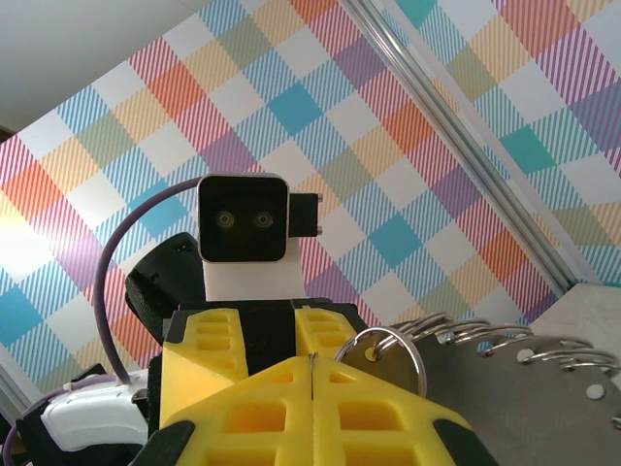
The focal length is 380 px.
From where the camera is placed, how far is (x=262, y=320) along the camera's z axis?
175 mm

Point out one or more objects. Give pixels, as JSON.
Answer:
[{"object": "keyring", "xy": [466, 340]}]

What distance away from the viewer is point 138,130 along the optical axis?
0.772m

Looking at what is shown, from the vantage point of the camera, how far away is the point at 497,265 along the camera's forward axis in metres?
0.831

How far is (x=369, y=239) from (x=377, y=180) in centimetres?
12.8

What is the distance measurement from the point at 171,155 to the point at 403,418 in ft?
2.602

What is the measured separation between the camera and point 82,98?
0.764m

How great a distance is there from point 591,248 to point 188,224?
30.76 inches

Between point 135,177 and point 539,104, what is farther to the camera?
point 135,177

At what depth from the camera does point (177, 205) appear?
772mm

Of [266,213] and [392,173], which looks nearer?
[266,213]

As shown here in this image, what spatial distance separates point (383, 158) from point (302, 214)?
0.669 meters

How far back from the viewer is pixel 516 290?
83.3 centimetres

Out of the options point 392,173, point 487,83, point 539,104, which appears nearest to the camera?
point 539,104

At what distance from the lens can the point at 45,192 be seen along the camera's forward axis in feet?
2.465

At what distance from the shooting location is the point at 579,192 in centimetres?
65.5

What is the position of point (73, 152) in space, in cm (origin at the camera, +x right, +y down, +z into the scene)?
(-46.7, -16.3, 75.9)

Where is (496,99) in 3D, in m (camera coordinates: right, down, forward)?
(0.342, -0.242, 0.681)
